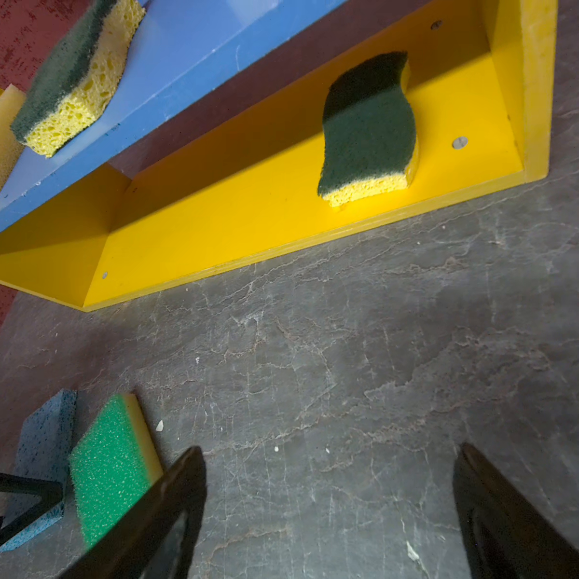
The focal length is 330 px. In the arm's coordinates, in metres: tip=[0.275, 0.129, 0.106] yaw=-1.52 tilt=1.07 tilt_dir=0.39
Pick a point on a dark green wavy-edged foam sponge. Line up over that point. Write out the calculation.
Dark green wavy-edged foam sponge: pixel (370, 127)
Where the gripper would land: (421, 474)
Error right in the image ~ 0.004 m
Error up in the image ~ 0.198 m
Image right, in the arm's axes = (cos(yaw), sin(yaw)) = (cos(-1.52), sin(-1.52)) = (0.051, -0.999)
Image up, in the arm's axes = (-sin(yaw), cos(yaw)) = (0.999, 0.051)
Move = error right * image right + error up * image up = 0.004 * (0.051, -0.999) + 0.198 * (0.999, 0.051) = (0.198, 0.006) m
Target = tip + move = (0.275, 0.129) + (0.198, 0.006) = (0.473, 0.135) m
Length of the move = sqrt(0.198**2 + 0.006**2) = 0.198 m
Lined up before the move (within 0.02 m)? 0.198 >= 0.02, so no
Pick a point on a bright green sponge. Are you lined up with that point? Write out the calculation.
Bright green sponge: pixel (116, 469)
Where the gripper would land: (421, 474)
Error right in the image ~ -0.232 m
Error up in the image ~ 0.002 m
Image right, in the arm's axes = (cos(yaw), sin(yaw)) = (cos(-1.52), sin(-1.52)) = (0.051, -0.999)
Image up, in the arm's axes = (-sin(yaw), cos(yaw)) = (0.999, 0.051)
Move = error right * image right + error up * image up = -0.232 * (0.051, -0.999) + 0.002 * (0.999, 0.051) = (-0.010, 0.232) m
Target = tip + move = (0.275, 0.129) + (-0.010, 0.232) = (0.265, 0.361) m
Length of the move = sqrt((-0.010)**2 + 0.232**2) = 0.232 m
Lined up (within 0.02 m)? 0.232 >= 0.02, so no
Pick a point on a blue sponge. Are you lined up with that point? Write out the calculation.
Blue sponge: pixel (45, 443)
Where the gripper would land: (421, 474)
Error right in the image ~ -0.377 m
Error up in the image ~ 0.024 m
Image right, in the arm's axes = (cos(yaw), sin(yaw)) = (cos(-1.52), sin(-1.52)) = (0.051, -0.999)
Image up, in the arm's axes = (-sin(yaw), cos(yaw)) = (0.999, 0.051)
Move = error right * image right + error up * image up = -0.377 * (0.051, -0.999) + 0.024 * (0.999, 0.051) = (0.005, 0.378) m
Target = tip + move = (0.275, 0.129) + (0.005, 0.378) = (0.280, 0.507) m
Length of the move = sqrt(0.005**2 + 0.378**2) = 0.378 m
Lined up (within 0.02 m)? 0.378 >= 0.02, so no
